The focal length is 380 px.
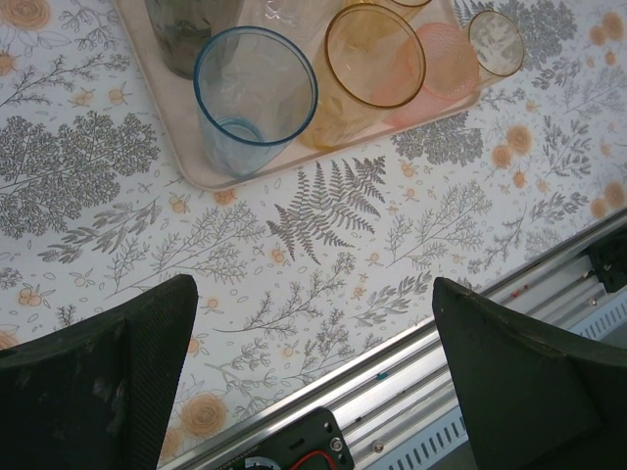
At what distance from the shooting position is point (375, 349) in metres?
0.412

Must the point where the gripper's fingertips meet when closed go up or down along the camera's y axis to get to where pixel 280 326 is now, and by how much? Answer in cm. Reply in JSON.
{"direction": "down", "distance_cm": 7.2}

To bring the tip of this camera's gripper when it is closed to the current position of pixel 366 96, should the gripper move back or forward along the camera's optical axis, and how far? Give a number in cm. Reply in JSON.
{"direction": "forward", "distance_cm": 15.4}

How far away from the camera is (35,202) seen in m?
0.332

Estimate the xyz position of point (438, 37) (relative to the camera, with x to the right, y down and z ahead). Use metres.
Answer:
(0.124, -0.191, 0.366)

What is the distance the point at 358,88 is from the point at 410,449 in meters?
0.373

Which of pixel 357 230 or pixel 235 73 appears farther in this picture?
pixel 357 230

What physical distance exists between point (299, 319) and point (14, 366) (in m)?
0.338

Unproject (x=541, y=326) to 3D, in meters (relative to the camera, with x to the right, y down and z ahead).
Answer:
(0.057, 0.022, 0.093)

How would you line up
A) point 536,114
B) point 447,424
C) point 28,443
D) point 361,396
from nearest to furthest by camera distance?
point 28,443 < point 361,396 < point 447,424 < point 536,114

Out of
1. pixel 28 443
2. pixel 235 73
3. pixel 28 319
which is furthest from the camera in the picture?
pixel 28 319

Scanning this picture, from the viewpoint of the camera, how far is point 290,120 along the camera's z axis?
0.987 feet

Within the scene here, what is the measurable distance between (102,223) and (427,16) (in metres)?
0.444

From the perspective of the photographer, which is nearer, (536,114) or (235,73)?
(235,73)

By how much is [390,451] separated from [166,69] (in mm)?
455

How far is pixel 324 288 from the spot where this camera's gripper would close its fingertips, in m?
0.256

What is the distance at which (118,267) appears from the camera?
1.134 feet

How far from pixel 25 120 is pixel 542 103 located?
1.985 ft

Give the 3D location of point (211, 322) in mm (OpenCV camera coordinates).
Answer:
(-94, 83, 365)

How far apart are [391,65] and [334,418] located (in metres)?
0.331

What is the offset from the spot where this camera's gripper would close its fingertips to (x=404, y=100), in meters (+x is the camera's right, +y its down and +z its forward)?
(0.070, -0.121, 0.140)

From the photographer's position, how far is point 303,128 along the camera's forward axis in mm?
257

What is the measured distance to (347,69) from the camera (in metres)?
0.299

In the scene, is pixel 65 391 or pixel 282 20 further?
pixel 282 20

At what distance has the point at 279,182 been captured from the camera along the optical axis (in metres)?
0.399

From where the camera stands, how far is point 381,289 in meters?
0.421

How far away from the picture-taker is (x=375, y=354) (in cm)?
41.1
